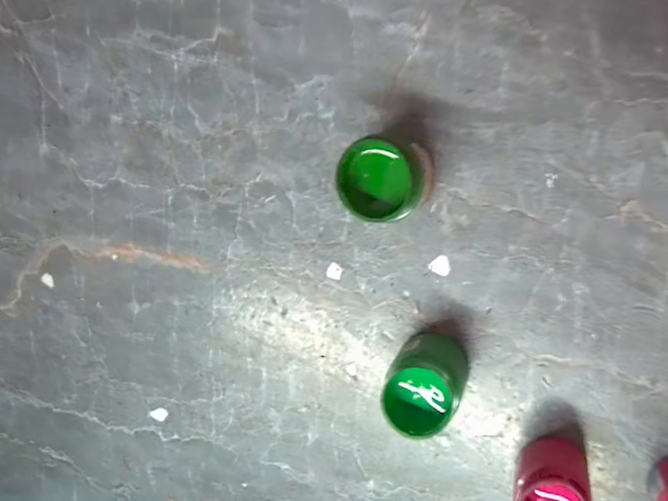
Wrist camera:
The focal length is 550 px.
Please report the distance between the lens and the surface at (101, 356). [m] A rough figure will do. 0.31 meters
How far away does the surface at (455, 190) sit from the point where this was shot? [m] A rough figure will do. 0.23 meters
Find the distance between the surface at (241, 367) and the camera. [m] A rough figure will do. 0.29 meters
